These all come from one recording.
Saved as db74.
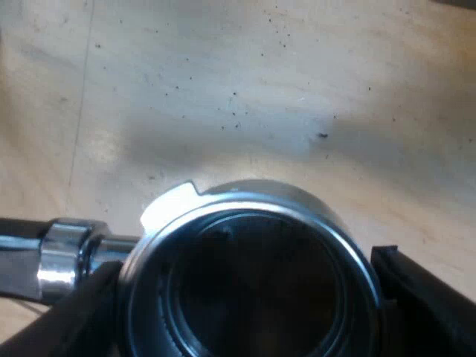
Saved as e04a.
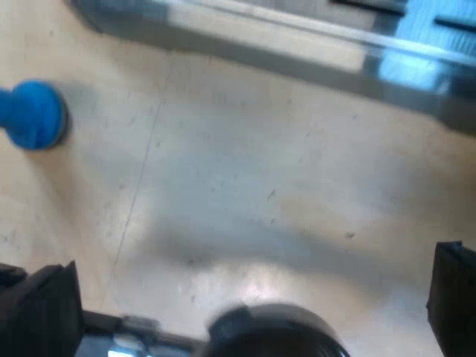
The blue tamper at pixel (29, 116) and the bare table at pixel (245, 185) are 15.7 cm apart.
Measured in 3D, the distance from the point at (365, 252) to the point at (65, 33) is 25.8 cm.
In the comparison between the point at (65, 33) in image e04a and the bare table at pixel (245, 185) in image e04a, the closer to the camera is the bare table at pixel (245, 185) in image e04a.
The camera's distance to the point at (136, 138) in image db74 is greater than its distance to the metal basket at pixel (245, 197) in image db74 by 17.2 cm.
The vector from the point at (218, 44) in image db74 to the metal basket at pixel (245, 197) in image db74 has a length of 16.8 cm.
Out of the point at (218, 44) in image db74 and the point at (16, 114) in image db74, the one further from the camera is the point at (16, 114) in image db74.
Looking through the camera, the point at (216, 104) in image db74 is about 25.2 cm away.
